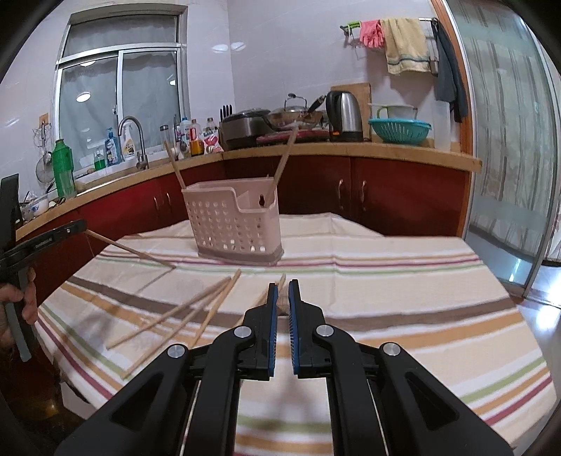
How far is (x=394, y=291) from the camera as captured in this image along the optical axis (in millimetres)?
285

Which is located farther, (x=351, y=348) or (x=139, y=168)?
(x=139, y=168)

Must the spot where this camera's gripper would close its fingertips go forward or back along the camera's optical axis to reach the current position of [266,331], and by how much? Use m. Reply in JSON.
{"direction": "back", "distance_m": 0.051}

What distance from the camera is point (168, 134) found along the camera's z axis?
1336mm

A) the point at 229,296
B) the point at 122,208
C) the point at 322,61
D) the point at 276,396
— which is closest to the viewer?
the point at 276,396

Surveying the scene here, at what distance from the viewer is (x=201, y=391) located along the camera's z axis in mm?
45

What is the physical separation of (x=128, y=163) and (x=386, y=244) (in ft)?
5.05

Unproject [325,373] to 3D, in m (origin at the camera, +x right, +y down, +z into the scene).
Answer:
(0.015, 0.047, 0.062)

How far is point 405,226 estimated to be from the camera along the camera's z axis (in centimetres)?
60.6

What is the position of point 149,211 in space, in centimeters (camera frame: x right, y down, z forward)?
(-60.0, -11.4, 84.2)

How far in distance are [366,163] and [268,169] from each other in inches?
17.56

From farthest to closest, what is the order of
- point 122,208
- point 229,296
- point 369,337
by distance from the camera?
point 122,208, point 229,296, point 369,337

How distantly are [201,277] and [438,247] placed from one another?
489 mm

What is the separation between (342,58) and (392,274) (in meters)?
1.29

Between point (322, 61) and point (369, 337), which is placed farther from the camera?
point (322, 61)

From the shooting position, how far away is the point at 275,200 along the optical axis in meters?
0.37

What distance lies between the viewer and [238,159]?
3.321ft

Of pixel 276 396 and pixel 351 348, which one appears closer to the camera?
pixel 351 348

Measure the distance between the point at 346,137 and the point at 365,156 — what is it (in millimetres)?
232

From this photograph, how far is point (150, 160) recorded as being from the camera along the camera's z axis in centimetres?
123.9

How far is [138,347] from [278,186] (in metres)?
0.80

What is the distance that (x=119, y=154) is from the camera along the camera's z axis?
106.5cm

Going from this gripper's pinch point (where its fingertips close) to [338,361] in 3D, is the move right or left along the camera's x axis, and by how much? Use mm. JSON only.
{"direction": "right", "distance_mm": 17}

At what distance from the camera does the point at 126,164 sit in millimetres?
1116

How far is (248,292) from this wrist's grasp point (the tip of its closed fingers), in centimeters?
21.1

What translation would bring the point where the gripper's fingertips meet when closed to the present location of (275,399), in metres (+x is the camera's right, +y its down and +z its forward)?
(-0.007, 0.122, 0.038)

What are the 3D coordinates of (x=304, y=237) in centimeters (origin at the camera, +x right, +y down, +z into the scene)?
(5.0, 0.2, 46.7)
